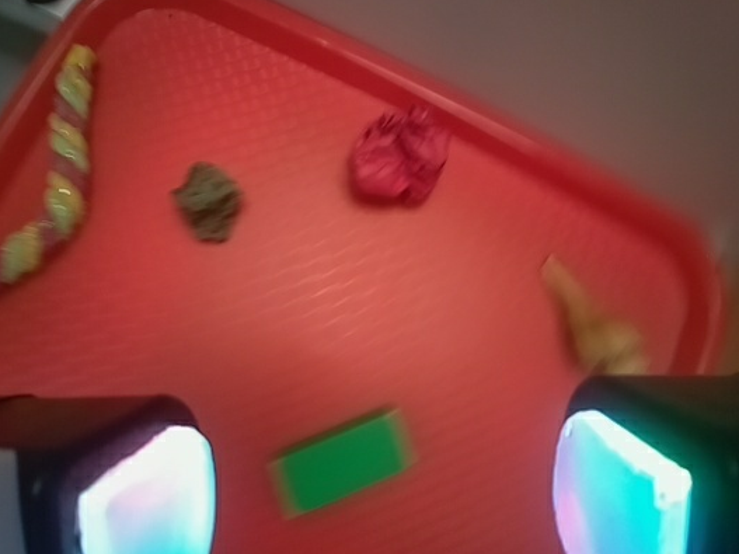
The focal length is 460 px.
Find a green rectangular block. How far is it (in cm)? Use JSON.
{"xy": [342, 463], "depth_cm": 24.3}
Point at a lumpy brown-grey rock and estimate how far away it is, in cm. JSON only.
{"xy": [209, 201], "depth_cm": 25.1}
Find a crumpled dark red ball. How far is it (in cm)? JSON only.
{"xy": [396, 159], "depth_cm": 27.0}
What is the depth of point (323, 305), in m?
0.260
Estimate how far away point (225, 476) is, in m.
0.237
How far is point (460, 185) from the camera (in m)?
0.287
